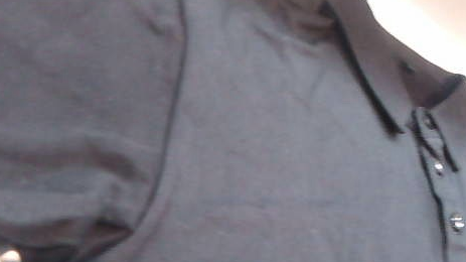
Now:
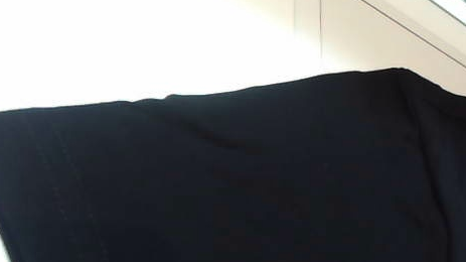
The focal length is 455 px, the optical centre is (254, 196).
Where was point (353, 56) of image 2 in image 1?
out of view
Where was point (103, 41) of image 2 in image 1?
out of view
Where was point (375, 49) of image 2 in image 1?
out of view
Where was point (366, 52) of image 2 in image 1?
out of view
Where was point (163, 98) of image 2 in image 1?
out of view
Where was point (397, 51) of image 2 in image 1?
out of view
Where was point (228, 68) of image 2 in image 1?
out of view
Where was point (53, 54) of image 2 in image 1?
out of view
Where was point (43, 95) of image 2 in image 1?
out of view
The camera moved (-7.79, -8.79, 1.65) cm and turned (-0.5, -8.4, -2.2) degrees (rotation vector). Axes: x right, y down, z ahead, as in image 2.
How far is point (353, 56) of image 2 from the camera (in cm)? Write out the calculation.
Same point in image 1: out of view, so can't triangulate
Depth ≈ 22.6 cm
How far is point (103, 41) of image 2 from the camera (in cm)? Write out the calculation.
Same point in image 1: out of view, so can't triangulate
Depth ≈ 14.8 cm
